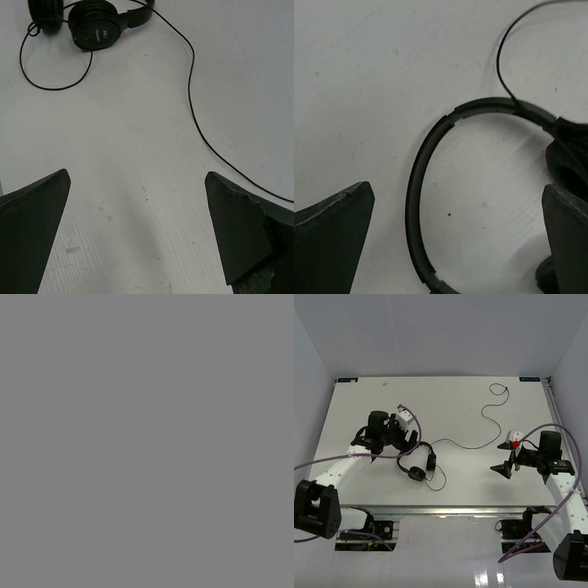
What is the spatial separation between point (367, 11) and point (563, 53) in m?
0.169

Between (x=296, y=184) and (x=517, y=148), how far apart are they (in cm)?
18.3

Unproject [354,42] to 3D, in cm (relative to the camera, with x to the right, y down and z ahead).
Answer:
(-7.1, -8.7, 27.3)

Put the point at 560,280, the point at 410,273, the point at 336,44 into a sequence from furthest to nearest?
the point at 336,44, the point at 410,273, the point at 560,280

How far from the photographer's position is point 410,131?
0.263 metres

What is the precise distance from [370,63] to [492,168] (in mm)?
134

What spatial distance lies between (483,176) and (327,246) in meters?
0.165

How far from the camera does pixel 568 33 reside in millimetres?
263

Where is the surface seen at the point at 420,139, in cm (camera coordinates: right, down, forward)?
(-1.6, -0.6, 26.2)

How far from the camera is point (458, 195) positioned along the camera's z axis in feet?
0.841

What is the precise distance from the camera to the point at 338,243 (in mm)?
117

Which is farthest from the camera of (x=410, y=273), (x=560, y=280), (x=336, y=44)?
(x=336, y=44)

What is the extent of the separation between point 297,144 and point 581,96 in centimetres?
23.9

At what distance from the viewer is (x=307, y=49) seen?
0.900ft

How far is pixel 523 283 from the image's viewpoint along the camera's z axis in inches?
9.71

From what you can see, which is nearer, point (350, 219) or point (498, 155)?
point (350, 219)

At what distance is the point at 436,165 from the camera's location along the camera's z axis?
0.851 feet

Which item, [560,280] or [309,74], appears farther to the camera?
[309,74]

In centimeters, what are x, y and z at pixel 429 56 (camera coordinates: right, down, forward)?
(-0.9, -7.5, 26.8)

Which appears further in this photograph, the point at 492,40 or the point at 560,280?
the point at 492,40

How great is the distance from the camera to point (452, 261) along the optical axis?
252mm

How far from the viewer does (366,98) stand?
26.8 centimetres

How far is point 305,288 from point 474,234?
0.571 ft
